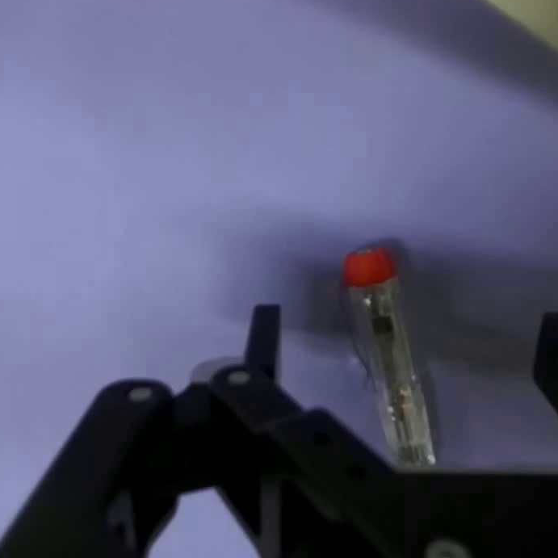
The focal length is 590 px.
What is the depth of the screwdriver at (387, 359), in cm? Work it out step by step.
Actual size ≈ 1.5 cm
Edges: (364, 365), (410, 354)
Size in the image = √((410 - 364)² + (365 - 354)²) = 47 px
Depth = focal length × actual size / size in the image = 590 × 1.5 / 47 = 18.8 cm
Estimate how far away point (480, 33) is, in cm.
17.1
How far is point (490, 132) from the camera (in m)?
0.177
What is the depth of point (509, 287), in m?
0.186
